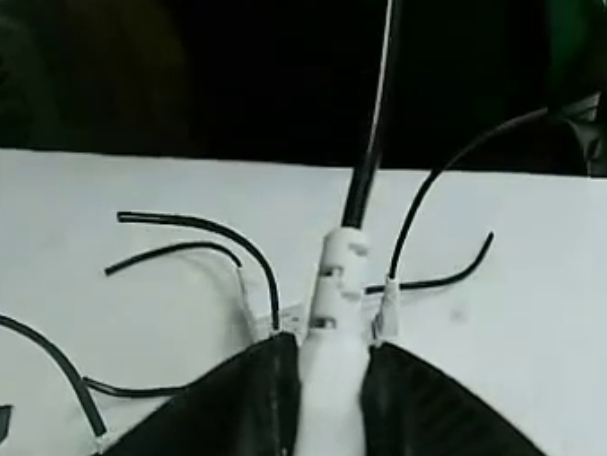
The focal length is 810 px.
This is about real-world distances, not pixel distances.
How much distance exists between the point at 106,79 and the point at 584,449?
3.936 ft

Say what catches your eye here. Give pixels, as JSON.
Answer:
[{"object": "two-prong plug", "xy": [325, 428]}]

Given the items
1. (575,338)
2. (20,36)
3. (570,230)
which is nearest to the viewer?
(575,338)

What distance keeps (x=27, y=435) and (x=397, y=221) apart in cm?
25.1

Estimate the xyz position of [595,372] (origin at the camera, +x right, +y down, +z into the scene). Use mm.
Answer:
(146, 73, 402)

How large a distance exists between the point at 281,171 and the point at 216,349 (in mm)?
175

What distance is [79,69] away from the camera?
56.33 inches

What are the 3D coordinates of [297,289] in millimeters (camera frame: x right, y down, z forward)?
(-4, 37, 490)

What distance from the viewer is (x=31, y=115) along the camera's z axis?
1.399m

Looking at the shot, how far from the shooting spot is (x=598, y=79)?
2.737 ft

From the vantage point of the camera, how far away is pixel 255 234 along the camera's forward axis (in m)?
0.544

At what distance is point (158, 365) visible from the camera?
1.525 ft

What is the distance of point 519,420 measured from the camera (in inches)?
15.27

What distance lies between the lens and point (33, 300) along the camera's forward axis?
53.1cm

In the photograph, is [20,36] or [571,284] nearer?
[571,284]

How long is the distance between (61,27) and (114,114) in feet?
0.539

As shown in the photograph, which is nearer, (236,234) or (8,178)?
(236,234)

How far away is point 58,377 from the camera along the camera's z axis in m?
0.478
